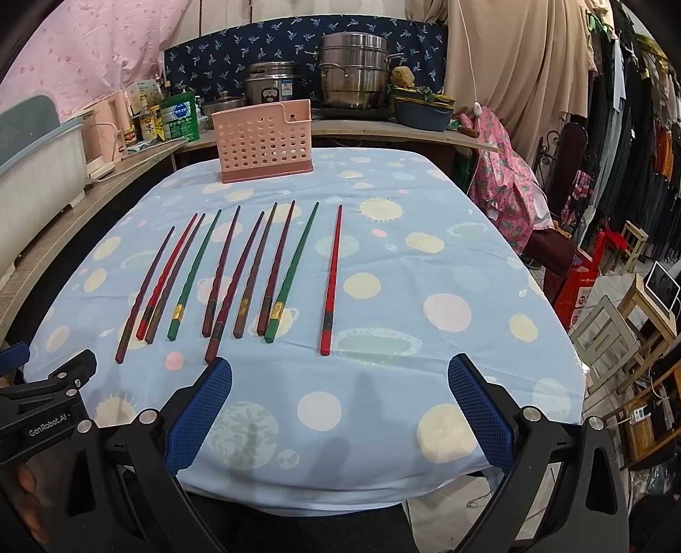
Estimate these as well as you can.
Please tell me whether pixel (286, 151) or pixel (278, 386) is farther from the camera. Pixel (286, 151)
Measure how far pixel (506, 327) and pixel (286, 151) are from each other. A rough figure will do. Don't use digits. Four hundred sixty-one millimetres
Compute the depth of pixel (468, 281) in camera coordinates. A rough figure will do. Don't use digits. Two hundred sixty-two millimetres
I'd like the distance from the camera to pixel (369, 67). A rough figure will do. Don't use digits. Seven hundred forty-six millimetres
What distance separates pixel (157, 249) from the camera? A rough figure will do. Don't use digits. Three hundred eleven millimetres
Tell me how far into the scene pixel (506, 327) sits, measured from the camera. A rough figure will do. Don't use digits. Two hundred thirteen millimetres
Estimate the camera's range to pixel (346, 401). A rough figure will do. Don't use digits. One hundred sixty-nine millimetres
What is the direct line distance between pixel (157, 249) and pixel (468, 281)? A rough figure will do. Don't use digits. Three hundred ninety-eight millimetres
